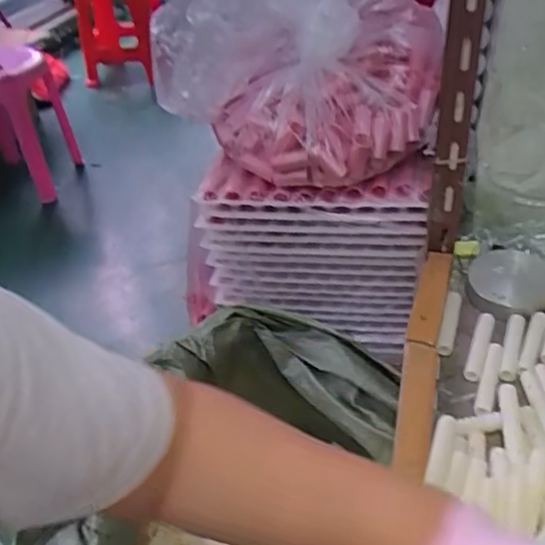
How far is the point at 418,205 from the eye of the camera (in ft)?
2.344

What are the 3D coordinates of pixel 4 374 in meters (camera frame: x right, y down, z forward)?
(-0.107, 0.041, 0.258)

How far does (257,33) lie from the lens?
81.8cm

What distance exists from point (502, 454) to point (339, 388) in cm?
33.9

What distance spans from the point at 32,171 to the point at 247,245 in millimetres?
1630

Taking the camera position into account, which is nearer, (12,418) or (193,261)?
(12,418)

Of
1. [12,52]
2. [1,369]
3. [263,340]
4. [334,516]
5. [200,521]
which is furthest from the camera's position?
[12,52]

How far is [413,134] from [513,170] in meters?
0.130

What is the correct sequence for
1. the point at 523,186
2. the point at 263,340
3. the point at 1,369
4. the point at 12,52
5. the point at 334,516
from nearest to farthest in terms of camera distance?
the point at 1,369 → the point at 334,516 → the point at 523,186 → the point at 263,340 → the point at 12,52

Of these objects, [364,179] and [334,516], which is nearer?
[334,516]

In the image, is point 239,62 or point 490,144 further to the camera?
point 239,62

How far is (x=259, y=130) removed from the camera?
28.67 inches

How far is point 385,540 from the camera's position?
30.6 cm

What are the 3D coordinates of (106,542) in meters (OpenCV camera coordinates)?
(-0.182, 0.298, 0.697)

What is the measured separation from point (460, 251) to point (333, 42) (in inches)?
12.11

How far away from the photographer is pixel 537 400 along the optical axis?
51.9 cm

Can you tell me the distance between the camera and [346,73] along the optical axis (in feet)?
2.373

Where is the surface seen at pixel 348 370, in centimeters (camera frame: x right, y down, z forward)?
(9.8, 12.6, 79.4)

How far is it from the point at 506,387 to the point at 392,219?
266 millimetres

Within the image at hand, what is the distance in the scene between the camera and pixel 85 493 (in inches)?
12.76

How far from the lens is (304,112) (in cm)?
71.7

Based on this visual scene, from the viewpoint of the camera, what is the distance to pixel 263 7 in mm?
779

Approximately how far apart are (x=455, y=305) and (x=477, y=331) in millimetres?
42
